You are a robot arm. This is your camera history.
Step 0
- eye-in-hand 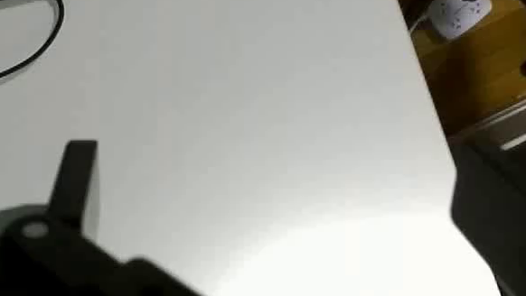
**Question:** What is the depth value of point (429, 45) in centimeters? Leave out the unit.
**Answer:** 139.7

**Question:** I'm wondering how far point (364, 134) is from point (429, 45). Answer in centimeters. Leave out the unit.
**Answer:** 89.0

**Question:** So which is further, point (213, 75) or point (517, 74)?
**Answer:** point (517, 74)

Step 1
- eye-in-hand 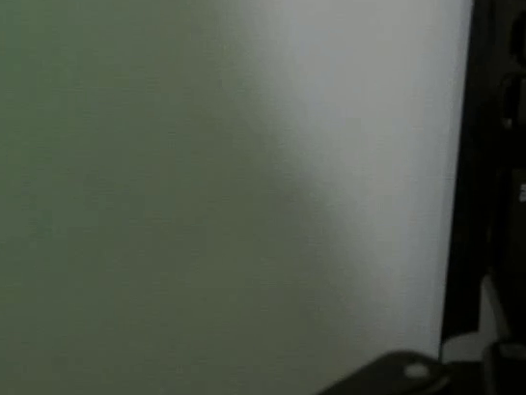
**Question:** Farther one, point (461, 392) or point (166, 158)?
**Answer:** point (166, 158)

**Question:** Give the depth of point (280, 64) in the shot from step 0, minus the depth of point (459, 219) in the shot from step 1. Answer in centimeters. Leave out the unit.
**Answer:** 29.9

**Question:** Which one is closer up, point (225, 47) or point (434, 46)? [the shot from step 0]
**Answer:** point (225, 47)

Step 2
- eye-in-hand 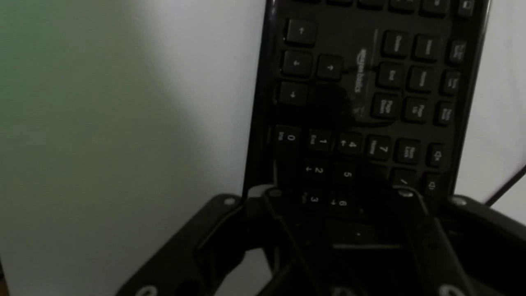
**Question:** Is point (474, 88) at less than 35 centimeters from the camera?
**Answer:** yes

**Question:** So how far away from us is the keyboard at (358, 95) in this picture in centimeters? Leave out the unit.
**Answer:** 19.0

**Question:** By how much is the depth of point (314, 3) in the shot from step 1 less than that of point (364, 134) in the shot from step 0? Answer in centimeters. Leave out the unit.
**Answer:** 34.1

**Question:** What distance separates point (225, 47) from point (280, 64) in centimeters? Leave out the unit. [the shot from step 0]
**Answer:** 4.7

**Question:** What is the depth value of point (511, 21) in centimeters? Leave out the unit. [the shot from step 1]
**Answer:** 20.7

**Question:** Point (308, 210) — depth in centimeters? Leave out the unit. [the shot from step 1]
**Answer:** 22.7

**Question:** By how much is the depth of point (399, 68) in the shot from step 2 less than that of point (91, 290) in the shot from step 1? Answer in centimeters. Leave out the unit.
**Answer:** 5.0

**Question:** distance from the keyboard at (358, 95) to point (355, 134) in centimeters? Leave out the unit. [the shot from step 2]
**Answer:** 2.5

